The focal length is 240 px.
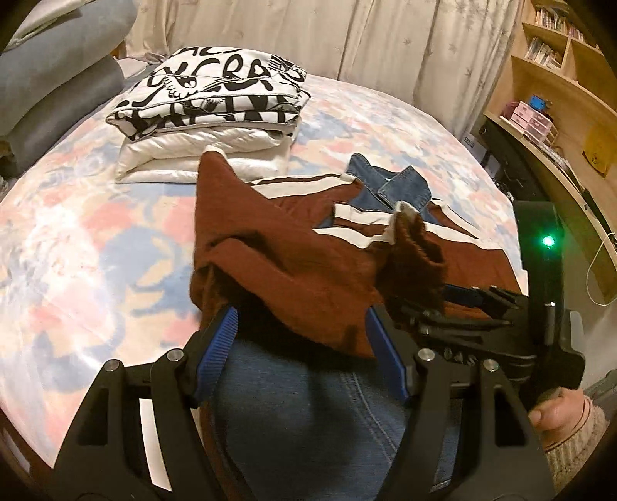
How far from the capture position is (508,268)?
374 millimetres

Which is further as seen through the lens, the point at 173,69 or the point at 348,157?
the point at 348,157

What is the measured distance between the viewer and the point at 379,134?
655 mm

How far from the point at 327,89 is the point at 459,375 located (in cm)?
113.5

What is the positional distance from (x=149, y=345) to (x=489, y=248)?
0.597 m

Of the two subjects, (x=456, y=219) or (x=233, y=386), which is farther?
(x=456, y=219)

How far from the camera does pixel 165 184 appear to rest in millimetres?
318

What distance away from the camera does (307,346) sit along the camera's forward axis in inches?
7.60

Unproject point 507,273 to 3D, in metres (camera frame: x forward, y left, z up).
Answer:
(0.365, -0.432, -0.060)

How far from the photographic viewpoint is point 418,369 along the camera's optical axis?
2.64 inches

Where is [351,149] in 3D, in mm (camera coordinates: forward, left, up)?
(523, -113, 224)

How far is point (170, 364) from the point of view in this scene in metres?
0.065

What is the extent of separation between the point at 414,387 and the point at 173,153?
1.239 ft

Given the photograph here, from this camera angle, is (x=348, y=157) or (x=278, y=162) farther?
(x=348, y=157)

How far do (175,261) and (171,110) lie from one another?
208 mm

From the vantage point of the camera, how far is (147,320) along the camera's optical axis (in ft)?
0.627

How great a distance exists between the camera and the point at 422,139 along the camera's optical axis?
0.770 metres

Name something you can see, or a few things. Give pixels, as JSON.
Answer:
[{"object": "flowered bedsheet", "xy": [96, 251]}, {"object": "denim jacket", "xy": [308, 417]}]
